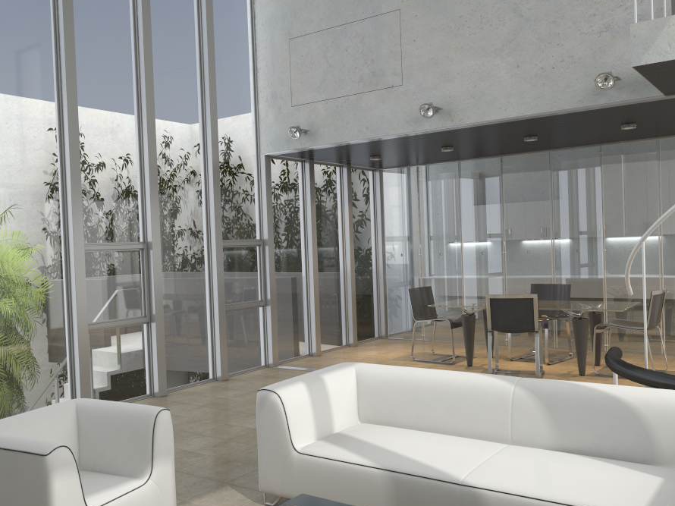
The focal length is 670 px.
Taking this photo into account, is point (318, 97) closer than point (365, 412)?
No

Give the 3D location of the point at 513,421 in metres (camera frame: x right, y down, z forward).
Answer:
(0.98, 0.94, 3.75)

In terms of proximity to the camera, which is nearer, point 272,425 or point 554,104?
point 272,425

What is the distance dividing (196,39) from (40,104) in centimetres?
223

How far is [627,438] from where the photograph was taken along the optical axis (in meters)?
3.40

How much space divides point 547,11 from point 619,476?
467cm

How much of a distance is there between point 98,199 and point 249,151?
2.32 m

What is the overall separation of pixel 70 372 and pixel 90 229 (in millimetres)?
1377

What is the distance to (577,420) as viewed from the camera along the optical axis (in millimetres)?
3554

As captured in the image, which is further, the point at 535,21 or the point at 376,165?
the point at 376,165

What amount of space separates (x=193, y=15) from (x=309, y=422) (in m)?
5.45

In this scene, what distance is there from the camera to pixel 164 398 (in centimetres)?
691

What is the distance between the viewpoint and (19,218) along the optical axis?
5909 millimetres

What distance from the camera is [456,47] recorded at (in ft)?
22.7

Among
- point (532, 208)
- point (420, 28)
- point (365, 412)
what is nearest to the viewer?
point (365, 412)

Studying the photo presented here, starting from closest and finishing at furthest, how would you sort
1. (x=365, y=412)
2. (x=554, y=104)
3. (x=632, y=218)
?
(x=365, y=412) → (x=554, y=104) → (x=632, y=218)

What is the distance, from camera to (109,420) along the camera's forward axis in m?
3.53

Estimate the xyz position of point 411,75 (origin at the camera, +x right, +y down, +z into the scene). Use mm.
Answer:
(789, -1895, 7218)

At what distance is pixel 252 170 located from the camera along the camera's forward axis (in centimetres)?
843

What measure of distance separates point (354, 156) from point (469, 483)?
6.33 metres

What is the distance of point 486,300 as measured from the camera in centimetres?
732

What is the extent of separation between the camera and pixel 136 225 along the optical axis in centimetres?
695

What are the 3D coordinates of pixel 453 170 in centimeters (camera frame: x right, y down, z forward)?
(172, -122, 998)
